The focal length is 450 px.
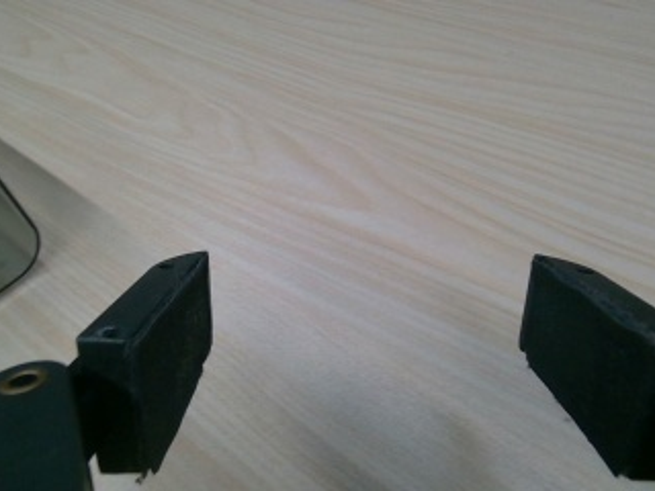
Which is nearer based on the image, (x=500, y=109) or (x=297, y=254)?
(x=297, y=254)

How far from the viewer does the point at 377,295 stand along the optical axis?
15.1 centimetres

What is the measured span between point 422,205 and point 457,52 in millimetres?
129

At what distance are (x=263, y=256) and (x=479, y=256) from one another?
0.256ft

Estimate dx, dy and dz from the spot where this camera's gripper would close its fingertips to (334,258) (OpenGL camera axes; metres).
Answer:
(-0.005, 0.002, -0.049)

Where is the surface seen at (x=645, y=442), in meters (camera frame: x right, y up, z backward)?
(0.048, -0.030, -0.067)

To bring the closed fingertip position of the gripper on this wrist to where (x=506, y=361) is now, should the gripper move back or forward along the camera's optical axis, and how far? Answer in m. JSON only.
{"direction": "forward", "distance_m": 0.022}

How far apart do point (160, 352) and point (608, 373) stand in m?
0.073

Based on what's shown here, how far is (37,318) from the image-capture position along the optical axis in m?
0.148

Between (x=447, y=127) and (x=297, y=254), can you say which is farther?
(x=447, y=127)

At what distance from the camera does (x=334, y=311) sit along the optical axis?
0.147 m

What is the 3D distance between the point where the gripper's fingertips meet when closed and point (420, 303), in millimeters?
44

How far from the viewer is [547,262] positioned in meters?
0.091

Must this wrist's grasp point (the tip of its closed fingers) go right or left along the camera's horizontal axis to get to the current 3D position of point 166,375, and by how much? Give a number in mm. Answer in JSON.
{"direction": "left", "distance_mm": 34}

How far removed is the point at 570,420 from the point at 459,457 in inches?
1.31

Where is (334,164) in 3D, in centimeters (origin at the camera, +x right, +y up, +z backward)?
(0.3, 3.5, -19.4)

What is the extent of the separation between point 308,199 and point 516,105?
0.120 meters

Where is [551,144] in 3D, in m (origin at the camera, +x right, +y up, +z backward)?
(0.100, 0.045, -0.200)

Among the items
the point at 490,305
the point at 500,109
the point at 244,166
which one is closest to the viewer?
the point at 490,305

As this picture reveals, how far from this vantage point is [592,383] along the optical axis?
76 mm

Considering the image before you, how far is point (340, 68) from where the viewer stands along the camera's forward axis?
0.810ft

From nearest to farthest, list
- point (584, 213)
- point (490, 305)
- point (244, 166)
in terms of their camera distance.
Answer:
1. point (490, 305)
2. point (584, 213)
3. point (244, 166)

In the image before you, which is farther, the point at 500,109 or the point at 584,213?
the point at 500,109

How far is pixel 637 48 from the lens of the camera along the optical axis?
25.3 centimetres

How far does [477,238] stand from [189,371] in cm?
11.8

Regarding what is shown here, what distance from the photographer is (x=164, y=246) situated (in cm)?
16.7

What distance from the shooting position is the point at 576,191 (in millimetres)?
180
